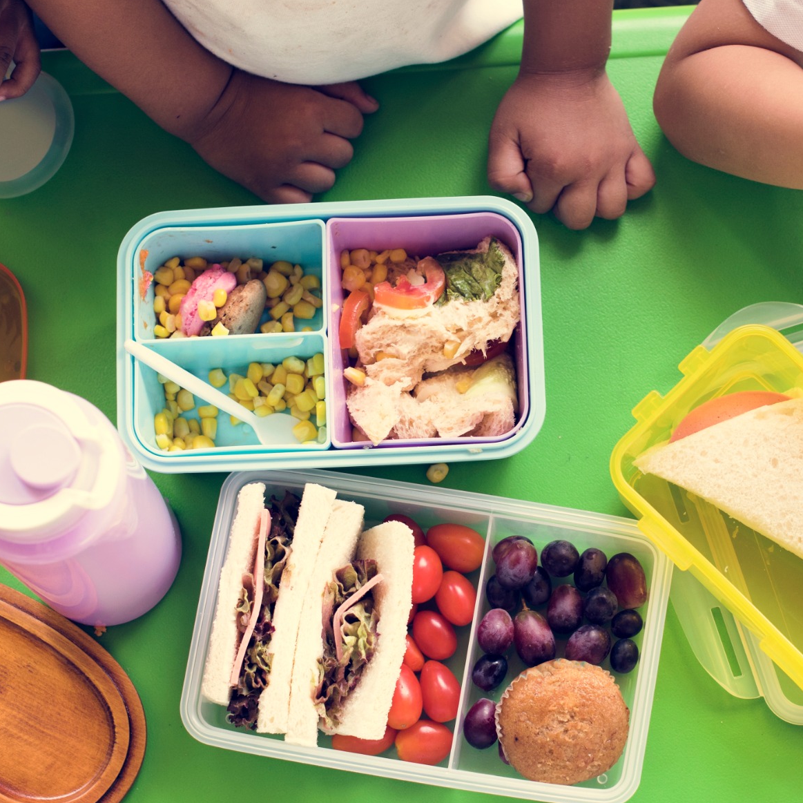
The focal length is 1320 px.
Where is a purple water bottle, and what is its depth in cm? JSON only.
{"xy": [54, 496], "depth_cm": 51.3}
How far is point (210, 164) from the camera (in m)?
0.644
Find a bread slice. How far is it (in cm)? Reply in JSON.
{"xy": [790, 489], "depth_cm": 59.1}
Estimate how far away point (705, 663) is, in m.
0.616
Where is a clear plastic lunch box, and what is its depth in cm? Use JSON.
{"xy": [466, 656], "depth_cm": 62.1}
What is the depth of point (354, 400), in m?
0.592
